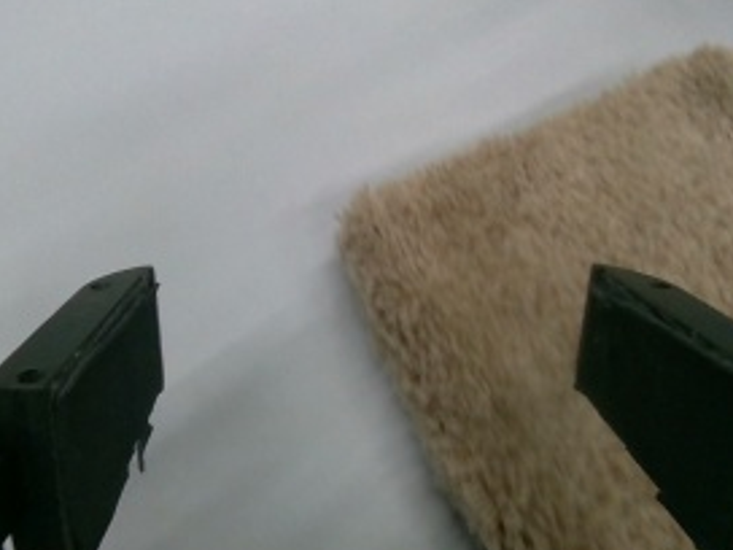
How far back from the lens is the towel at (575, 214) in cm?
15.4cm or so.
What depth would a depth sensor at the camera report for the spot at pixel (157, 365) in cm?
Estimated at 9.3cm.
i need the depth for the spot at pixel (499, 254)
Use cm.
Its depth is about 14.5cm.
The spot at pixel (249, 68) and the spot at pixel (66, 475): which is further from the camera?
The spot at pixel (249, 68) sits farther back.
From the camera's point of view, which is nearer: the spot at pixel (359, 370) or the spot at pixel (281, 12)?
Closer: the spot at pixel (359, 370)
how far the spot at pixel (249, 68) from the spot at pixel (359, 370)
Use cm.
Looks like 9.5cm.
